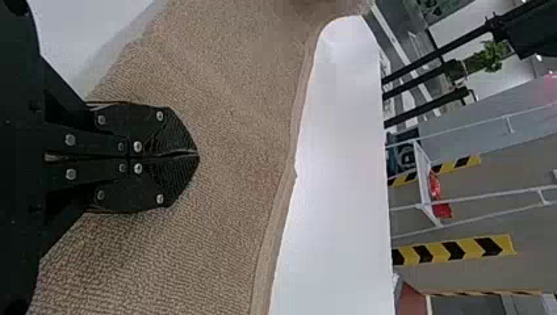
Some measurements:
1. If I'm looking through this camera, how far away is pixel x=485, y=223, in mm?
1736 millimeters
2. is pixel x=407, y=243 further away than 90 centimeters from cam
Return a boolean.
true
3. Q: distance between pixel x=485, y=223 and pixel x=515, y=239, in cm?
16.2 centimeters
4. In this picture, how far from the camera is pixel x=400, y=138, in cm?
267.2 centimeters
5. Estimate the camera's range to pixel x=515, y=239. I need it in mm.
1611 millimeters
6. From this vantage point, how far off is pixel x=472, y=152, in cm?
207.4 centimeters
